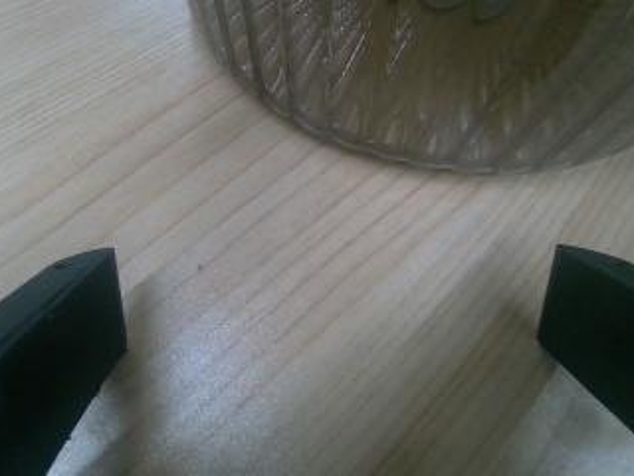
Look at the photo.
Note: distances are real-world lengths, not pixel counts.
The vector from the point at x=524, y=42 to the point at x=177, y=260 has a length of eight centimetres.
The point at x=407, y=145 is at a depth of eleven centimetres.
Comparing the point at x=524, y=42 and the point at x=460, y=266, the smaller distance from the camera belongs to the point at x=524, y=42.
Relative to the camera, the bin at x=462, y=82 sits at a depth of nine centimetres.
A string stretched from the point at x=375, y=379 to the bin at x=462, y=82 would measure six centimetres.
From the viewpoint of this photo, the point at x=321, y=377 is nine centimetres away.
From the point at x=167, y=318 to the point at x=321, y=377 it is four centimetres.
Straight-line distance, the point at x=407, y=145 to the point at x=460, y=266: three centimetres.
